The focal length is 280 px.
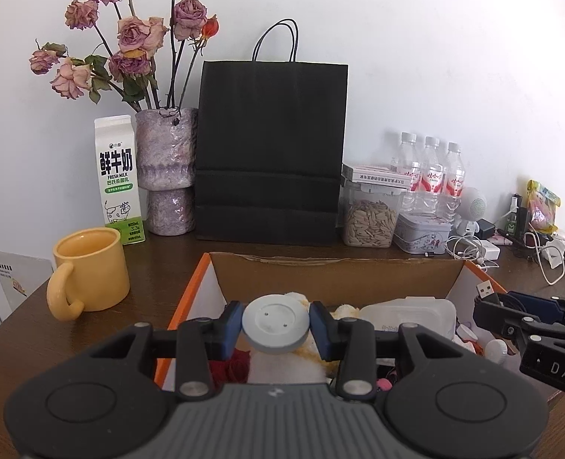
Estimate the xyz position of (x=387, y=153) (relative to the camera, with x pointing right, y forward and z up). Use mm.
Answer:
(231, 568, 167)

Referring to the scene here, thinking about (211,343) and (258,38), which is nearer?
(211,343)

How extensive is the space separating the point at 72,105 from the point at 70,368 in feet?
2.417

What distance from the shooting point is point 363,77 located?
51.0cm

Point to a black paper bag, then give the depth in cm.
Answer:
(271, 149), 45.9 cm

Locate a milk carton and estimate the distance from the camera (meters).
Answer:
(117,180), 0.413 meters

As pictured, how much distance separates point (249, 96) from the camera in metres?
0.433

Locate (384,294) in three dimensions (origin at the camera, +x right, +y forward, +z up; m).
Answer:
(0.125, 0.319, -0.079)

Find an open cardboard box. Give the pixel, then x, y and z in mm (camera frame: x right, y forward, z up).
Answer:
(337, 268), at (61, 303, -42)

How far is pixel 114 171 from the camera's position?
405mm

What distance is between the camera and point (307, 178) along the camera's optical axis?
0.470 m

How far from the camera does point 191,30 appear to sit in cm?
32.7

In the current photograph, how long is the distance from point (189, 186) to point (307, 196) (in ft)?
0.729

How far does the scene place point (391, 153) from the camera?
568 millimetres

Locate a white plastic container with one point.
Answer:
[408, 312]

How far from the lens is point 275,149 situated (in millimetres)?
459

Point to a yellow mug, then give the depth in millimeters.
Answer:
(90, 275), 258 millimeters

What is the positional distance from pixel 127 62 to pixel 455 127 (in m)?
0.683

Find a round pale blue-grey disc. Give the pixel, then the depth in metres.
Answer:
(274, 321), 0.128 metres

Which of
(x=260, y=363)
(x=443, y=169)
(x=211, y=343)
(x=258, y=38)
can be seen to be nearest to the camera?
(x=211, y=343)

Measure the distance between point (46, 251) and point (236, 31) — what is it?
817 millimetres

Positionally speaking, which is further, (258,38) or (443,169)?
(443,169)

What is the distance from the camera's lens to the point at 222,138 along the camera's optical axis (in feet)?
1.487
